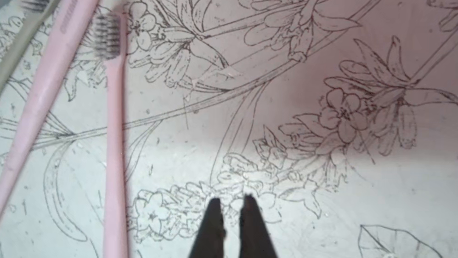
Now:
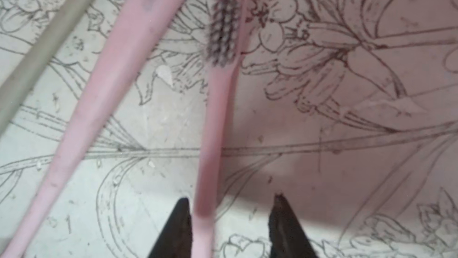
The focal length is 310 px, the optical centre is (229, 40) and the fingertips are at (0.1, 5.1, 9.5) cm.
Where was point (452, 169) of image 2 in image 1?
[267, 110]
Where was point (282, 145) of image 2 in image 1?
[161, 113]
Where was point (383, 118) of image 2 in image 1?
[218, 83]
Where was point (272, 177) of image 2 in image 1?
[159, 138]
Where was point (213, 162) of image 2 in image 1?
[115, 132]
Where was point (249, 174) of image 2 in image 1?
[144, 139]
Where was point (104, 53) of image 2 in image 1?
[40, 67]
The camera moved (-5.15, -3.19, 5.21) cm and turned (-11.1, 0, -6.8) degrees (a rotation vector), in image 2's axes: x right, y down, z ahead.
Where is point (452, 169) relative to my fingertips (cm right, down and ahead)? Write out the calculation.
Match in image 1: (267, 110)
Lens distortion: small
With the camera's turn undone = (267, 110) rotated by (11.1, 0, 6.8) degrees = (261, 53)
Shift in x = 261 - 452 = -191 px
Pixels from centre = 261 - 229 = 32 px
Depth = (focal length × move right - pixels from centre × move ahead) / shift = (310 × (-5.15) - 32 × 5.21) / (-191) = (-1596.5 - 166.72) / (-191) = -1763.22 / (-191) = 9.2 cm
Right of the camera ≈ 6.6 cm
Down from the camera ≈ 3.6 cm
Offset = (right, down, depth) - fingertips = (6.6, 3.6, 9.2) - (0.1, 5.1, 9.5) = (6.5, -1.5, -0.3) cm
Would the fingertips close on that exact spot? no
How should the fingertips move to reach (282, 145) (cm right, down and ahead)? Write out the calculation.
Match in image 1: (161, 113)
Lens distortion: small
With the camera's turn undone = (161, 113) rotated by (11.1, 0, 6.8) degrees = (158, 43)
Shift in x = 158 - 282 = -124 px
Pixels from centre = 158 - 229 = -71 px
Depth = (focal length × move right - pixels from centre × move ahead) / shift = (310 × (-5.15) - (-71) × 5.21) / (-124) = (-1596.5 - (-369.91)) / (-124) = -1226.59 / (-124) = 9.9 cm
Right of the camera ≈ 1.7 cm
Down from the camera ≈ 3.1 cm
Offset = (right, down, depth) - fingertips = (1.7, 3.1, 9.9) - (0.1, 5.1, 9.5) = (1.6, -2.0, 0.4) cm
Would the fingertips close on that exact spot? maybe
